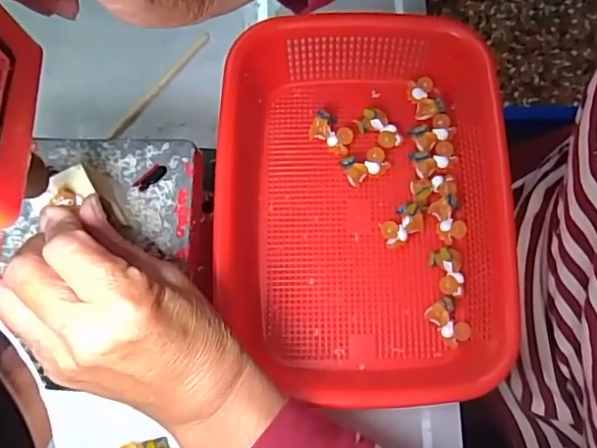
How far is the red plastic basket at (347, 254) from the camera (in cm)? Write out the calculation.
Opposite edges: (365, 13), (365, 408)
True size ≈ 26.5 cm
Apparent size = 408 − 13 = 395 px
Focal length ≈ 550 px
Distance = focal length × true size ÷ apparent size = 550 × 26.5 ÷ 395 = 36.9 cm
